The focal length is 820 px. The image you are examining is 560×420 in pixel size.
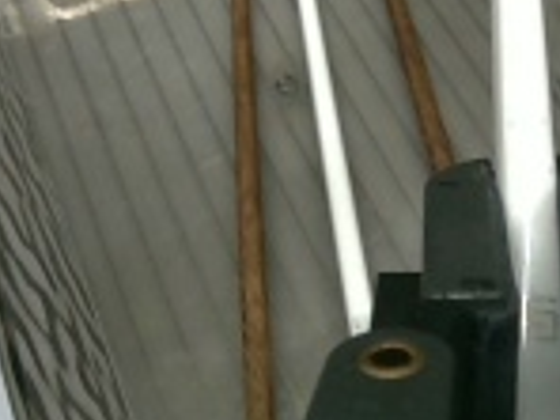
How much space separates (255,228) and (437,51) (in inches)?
3.28

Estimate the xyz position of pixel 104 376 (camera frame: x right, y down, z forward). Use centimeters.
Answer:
(-4.1, 4.0, 21.5)

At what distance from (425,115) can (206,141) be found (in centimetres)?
6.6

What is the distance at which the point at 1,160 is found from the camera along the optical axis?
0.683ft

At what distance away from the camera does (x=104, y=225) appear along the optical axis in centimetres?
24.8

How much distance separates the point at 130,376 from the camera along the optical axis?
0.226m

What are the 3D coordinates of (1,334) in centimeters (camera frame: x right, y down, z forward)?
(-4.5, 2.0, 14.9)

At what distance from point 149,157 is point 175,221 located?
0.95 inches

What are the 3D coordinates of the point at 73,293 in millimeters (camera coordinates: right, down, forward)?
(-50, 21, 221)

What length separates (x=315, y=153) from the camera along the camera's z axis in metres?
0.248

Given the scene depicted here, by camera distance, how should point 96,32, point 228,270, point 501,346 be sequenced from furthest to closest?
1. point 96,32
2. point 228,270
3. point 501,346

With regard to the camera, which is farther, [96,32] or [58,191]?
[96,32]

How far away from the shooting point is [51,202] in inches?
9.80

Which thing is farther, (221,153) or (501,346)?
(221,153)

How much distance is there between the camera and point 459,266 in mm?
85

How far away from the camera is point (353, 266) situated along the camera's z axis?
226 mm

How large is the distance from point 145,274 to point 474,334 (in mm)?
169

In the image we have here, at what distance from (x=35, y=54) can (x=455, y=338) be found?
0.755 feet

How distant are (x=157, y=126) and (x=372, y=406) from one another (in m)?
0.203

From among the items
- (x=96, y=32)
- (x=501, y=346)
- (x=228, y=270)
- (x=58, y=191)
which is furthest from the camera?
(x=96, y=32)

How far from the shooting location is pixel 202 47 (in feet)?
0.895

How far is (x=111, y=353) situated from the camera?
0.230 meters
